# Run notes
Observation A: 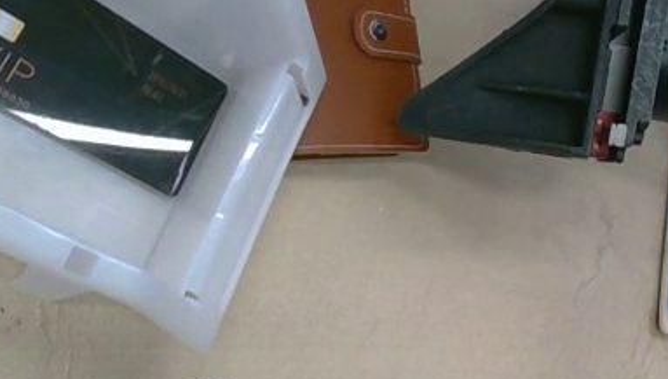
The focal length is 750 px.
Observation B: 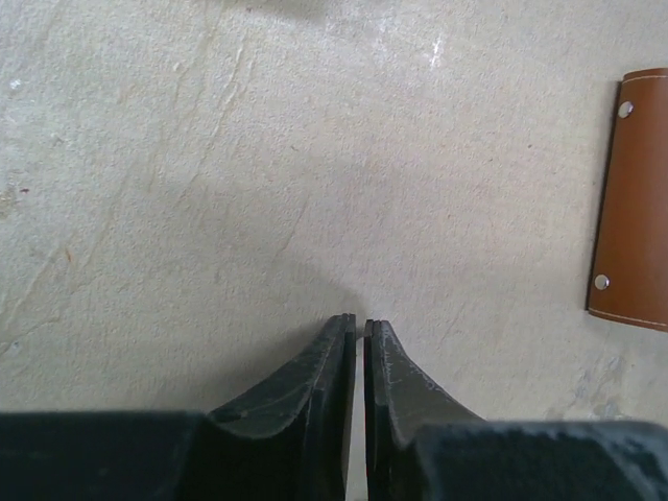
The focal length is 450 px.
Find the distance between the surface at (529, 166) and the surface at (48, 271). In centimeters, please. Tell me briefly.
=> Somewhere around 16.3cm.
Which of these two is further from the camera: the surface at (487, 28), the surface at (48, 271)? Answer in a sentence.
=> The surface at (487, 28) lies farther out.
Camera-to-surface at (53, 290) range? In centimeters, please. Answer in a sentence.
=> The camera is 12.5cm from the surface at (53, 290).
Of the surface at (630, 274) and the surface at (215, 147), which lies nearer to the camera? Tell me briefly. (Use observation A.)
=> The surface at (215, 147), it seems.
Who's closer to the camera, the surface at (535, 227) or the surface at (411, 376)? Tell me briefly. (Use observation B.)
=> The surface at (411, 376), it seems.
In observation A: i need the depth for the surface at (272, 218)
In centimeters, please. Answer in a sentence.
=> It's roughly 33.0cm from the lens.
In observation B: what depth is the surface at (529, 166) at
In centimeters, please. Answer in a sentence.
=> The camera is 17.1cm from the surface at (529, 166).
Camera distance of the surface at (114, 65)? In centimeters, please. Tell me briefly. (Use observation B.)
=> About 12.2cm from the camera.
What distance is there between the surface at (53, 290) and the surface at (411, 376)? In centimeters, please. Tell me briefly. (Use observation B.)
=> About 9.6cm, straight-line.
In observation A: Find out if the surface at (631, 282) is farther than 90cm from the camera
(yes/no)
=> No
